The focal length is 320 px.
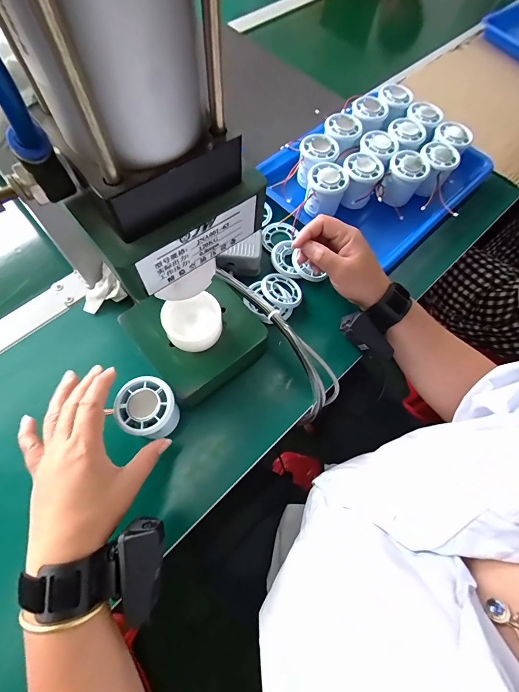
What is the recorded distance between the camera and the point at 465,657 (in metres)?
0.154

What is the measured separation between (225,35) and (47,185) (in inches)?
30.65

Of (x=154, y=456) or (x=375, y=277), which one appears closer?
(x=154, y=456)

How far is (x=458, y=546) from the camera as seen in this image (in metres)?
0.202

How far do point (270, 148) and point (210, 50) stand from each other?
2.781 feet

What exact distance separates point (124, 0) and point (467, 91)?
1068 millimetres

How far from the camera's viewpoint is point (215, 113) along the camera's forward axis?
146 mm

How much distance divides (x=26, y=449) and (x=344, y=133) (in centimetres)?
57.4

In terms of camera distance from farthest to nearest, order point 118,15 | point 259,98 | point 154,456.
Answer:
1. point 259,98
2. point 154,456
3. point 118,15

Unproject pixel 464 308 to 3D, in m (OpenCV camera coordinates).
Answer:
(0.500, -0.092, 0.788)

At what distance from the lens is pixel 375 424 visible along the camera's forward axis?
58.8 centimetres

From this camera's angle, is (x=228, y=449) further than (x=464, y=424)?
Yes

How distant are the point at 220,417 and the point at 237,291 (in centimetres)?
15.7

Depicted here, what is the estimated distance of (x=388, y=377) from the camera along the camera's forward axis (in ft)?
1.875

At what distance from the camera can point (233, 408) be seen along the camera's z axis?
412 mm

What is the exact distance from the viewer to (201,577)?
50.1cm

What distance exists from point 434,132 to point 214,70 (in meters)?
0.560

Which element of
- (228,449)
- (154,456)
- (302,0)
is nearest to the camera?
(154,456)

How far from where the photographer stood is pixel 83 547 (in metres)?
0.232

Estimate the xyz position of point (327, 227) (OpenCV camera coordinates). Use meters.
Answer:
(0.076, -0.133, 0.363)

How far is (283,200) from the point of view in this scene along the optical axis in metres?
0.474

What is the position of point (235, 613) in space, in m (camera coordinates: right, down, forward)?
(-0.037, 0.416, 0.503)

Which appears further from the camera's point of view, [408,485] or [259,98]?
[259,98]
